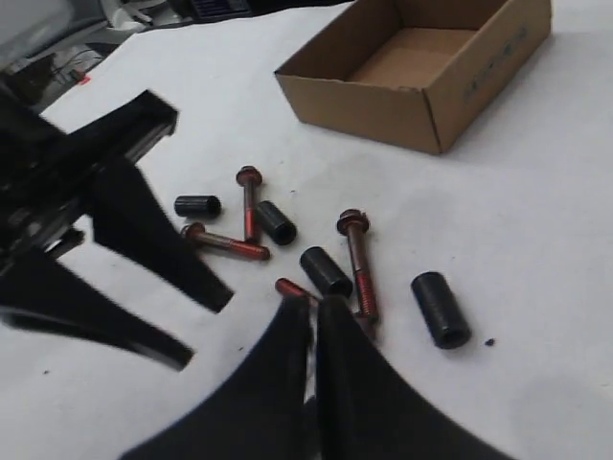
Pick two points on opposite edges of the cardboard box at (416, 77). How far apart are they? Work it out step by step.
Actual size: about 18.6 cm
Edges: (276, 77), (512, 77)
Apparent size = 512 - 276 = 236 px
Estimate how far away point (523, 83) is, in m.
0.35
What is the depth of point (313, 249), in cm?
28.8
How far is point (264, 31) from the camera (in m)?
0.64
